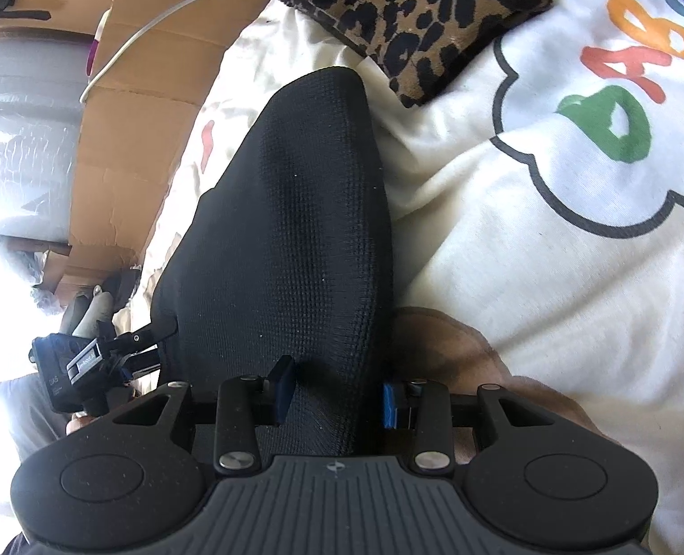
Measure the straight-line distance from the spot at pixel (355, 202) to the spot at pixel (473, 371). Report lengths in m.
0.079 metres
Less than 0.3 metres between the lens and the spot at pixel (454, 111)? Write 1 for yes and 0 for no.
1
how far is the spot at pixel (614, 376) from the spot at pixel (295, 150) in real life
Report lengths in m.
0.157 metres
What's the range from the camera to the spot at pixel (332, 173) (m)?
0.128 metres
